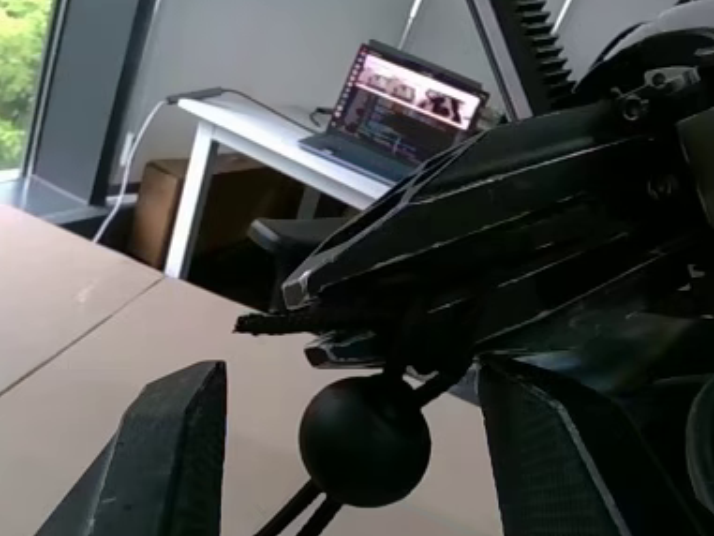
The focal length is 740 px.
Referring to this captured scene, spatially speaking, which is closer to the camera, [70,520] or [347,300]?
[70,520]

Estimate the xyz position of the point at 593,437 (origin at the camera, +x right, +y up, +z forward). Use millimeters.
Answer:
(26, -19, 83)

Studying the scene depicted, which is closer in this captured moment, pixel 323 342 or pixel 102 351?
pixel 323 342

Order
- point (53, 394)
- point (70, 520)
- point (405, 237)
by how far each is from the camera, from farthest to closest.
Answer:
1. point (53, 394)
2. point (405, 237)
3. point (70, 520)

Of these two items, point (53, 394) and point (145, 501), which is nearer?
point (145, 501)

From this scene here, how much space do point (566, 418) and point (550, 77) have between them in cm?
8.5

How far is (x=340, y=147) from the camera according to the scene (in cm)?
150.9

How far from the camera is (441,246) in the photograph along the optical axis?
9.8 cm

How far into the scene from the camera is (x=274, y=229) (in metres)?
0.95

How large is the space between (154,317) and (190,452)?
0.47 meters

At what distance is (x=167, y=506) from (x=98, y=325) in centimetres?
45.1

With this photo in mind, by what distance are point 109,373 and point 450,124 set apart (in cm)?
118.1

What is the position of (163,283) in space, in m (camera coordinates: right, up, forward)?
(-0.156, -0.013, 0.588)

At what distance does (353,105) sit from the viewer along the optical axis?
158.1 centimetres

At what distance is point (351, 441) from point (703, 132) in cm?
7.2

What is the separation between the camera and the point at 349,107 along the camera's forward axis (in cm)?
158.2

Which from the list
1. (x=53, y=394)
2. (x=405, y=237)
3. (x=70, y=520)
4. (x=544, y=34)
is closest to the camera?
(x=70, y=520)

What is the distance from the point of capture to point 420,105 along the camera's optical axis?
5.034 feet

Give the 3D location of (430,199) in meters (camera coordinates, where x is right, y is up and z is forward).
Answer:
(0.009, 0.009, 0.098)

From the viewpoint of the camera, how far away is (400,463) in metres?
0.11

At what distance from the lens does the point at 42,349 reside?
43.0 cm

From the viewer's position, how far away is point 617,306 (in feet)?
0.41
